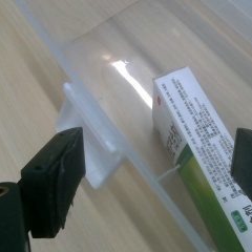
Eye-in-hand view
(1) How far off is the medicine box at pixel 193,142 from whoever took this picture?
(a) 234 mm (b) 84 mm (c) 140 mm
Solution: c
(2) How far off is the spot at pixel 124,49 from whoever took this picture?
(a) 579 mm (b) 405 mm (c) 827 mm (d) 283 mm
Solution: d
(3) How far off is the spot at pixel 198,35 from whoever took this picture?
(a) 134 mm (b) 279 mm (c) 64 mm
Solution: b
